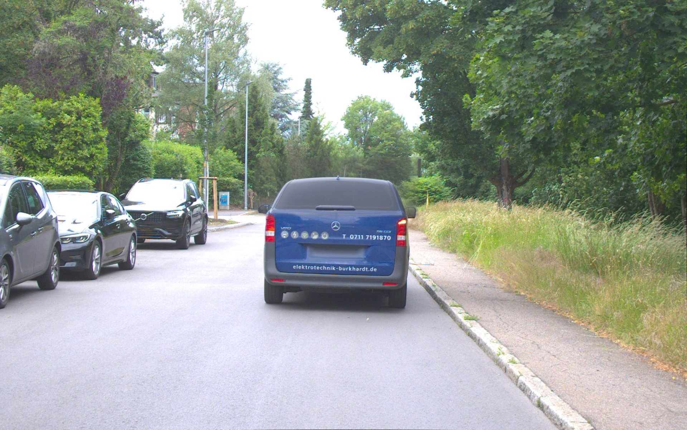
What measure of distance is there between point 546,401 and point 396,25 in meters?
48.2

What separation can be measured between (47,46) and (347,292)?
3081cm

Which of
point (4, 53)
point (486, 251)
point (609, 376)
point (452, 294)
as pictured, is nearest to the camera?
point (609, 376)

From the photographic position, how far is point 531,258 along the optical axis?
61.4 feet

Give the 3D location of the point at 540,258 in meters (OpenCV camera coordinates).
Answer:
(3.00, 0.72, 18.51)

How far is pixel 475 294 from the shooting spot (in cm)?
1768

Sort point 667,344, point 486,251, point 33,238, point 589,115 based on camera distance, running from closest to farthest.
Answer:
point 667,344, point 33,238, point 589,115, point 486,251

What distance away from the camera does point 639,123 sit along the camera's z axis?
62.8 ft

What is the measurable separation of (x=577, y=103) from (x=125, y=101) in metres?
31.1

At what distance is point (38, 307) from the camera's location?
1503 centimetres

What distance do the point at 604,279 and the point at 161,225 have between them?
1575 centimetres

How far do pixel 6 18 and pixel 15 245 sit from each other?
124ft

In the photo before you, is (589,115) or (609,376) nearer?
(609,376)

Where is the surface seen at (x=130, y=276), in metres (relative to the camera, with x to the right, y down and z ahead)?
(-3.56, 1.10, 20.68)

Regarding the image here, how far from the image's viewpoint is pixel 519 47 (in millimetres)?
15514

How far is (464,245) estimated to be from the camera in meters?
30.1

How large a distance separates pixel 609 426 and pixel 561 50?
7767 millimetres

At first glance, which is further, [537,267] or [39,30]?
[39,30]

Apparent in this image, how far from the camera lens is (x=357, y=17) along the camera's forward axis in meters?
57.5

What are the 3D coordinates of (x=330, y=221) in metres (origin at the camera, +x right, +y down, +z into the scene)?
(-0.13, 0.13, 14.77)

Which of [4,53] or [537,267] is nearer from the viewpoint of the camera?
[537,267]

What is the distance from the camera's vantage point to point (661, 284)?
12912 millimetres

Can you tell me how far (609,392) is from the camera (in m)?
9.13
